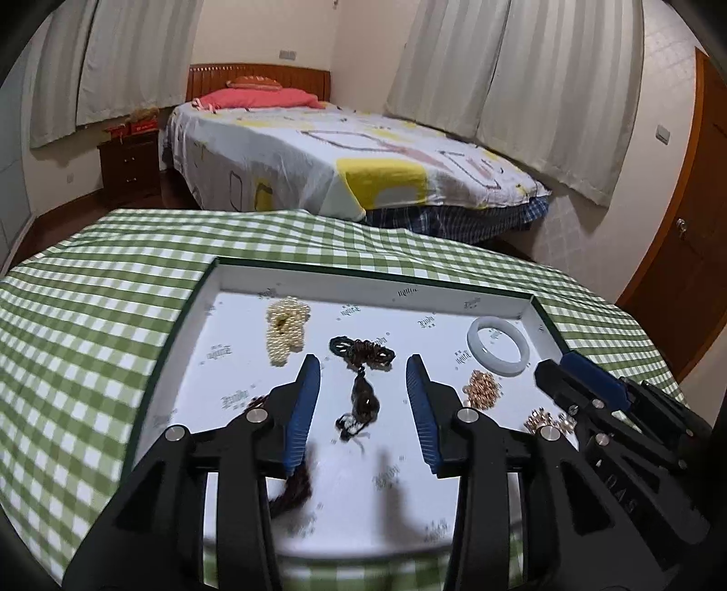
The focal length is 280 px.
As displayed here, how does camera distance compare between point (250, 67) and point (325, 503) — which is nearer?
point (325, 503)

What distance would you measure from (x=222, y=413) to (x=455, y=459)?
15.0 cm

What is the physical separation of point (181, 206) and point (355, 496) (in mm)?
1783

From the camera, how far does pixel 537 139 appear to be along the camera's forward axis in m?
1.14

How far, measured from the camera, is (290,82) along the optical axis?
1.94 metres

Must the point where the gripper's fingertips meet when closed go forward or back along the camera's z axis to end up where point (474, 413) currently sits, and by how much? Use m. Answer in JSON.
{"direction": "back", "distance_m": 0.054}

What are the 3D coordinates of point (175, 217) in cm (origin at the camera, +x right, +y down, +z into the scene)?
(-29.9, -12.0, 36.1)

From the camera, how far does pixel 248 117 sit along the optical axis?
923 millimetres

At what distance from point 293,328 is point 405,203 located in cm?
40.1

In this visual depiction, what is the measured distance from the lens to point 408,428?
0.17 meters

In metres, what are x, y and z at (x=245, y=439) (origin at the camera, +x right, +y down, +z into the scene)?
(-0.033, 0.040, 0.065)

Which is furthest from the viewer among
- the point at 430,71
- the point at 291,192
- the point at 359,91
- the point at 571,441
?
the point at 359,91

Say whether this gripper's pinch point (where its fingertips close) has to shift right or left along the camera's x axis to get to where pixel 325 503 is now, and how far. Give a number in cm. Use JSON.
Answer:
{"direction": "left", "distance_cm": 2.1}

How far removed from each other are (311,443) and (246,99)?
2.03m

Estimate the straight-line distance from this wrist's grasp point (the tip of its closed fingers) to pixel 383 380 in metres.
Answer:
0.08

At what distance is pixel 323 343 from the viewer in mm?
217

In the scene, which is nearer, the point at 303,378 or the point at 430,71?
the point at 303,378

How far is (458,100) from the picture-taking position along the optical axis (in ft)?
4.52

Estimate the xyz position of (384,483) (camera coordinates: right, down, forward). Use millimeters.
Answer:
(12, 114, 139)

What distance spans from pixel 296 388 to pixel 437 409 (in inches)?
1.91

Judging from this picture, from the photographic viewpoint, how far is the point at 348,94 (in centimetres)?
211.2

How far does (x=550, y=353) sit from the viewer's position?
235 millimetres

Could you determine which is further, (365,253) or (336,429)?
(365,253)

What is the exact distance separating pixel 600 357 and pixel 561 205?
4.640 feet

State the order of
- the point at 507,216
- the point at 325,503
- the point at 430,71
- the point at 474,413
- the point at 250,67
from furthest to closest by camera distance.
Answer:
1. the point at 250,67
2. the point at 430,71
3. the point at 507,216
4. the point at 325,503
5. the point at 474,413

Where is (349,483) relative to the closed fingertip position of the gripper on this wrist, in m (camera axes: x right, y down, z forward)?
(-0.008, 0.077, 0.006)

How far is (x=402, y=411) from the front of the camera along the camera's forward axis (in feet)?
0.60
